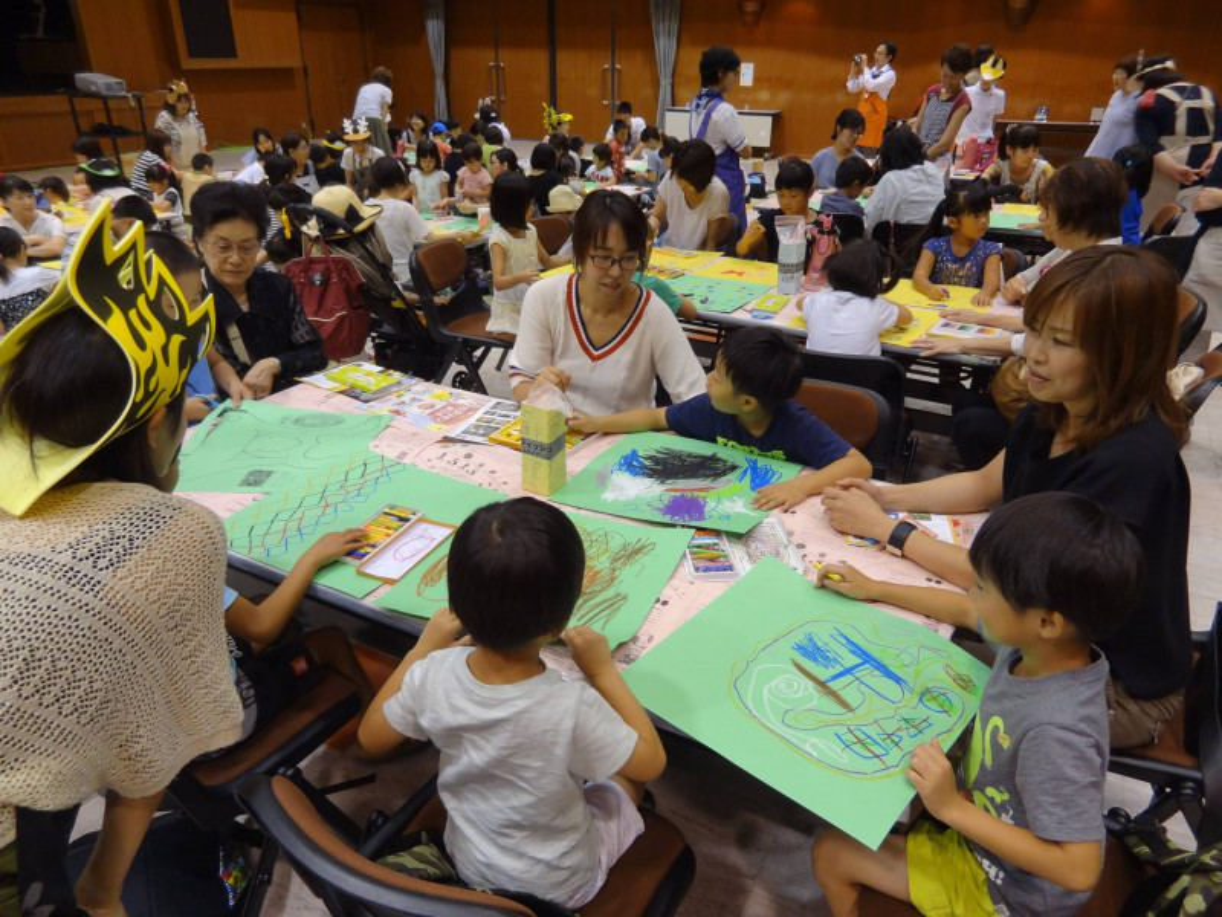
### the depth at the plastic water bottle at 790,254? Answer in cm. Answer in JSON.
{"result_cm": 261}

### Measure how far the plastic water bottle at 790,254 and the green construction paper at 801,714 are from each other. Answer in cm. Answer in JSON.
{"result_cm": 172}

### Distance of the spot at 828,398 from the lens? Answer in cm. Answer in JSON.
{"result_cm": 183}

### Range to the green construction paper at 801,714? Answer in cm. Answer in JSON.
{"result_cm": 117}

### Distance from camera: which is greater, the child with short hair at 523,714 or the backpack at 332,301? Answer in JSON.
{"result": "backpack"}

